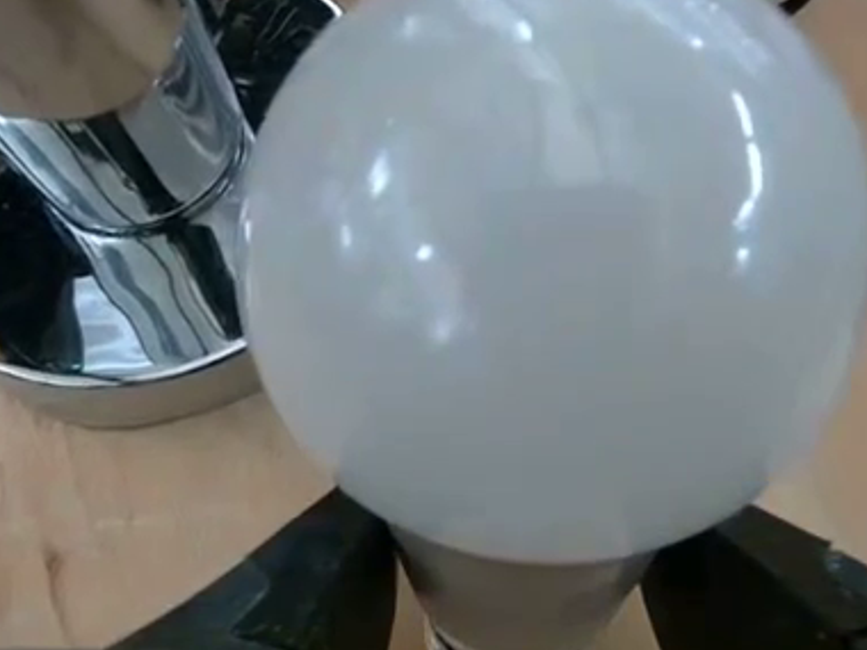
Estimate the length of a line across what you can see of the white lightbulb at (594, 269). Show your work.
Real size: about 5.4 cm
Edges: (304, 446), (850, 114)
Apparent size = sqrt((850 - 304)^2 + (446 - 114)^2) = 639 px
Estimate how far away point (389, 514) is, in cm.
6.5
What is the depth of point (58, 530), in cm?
13.4
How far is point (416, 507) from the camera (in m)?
0.062
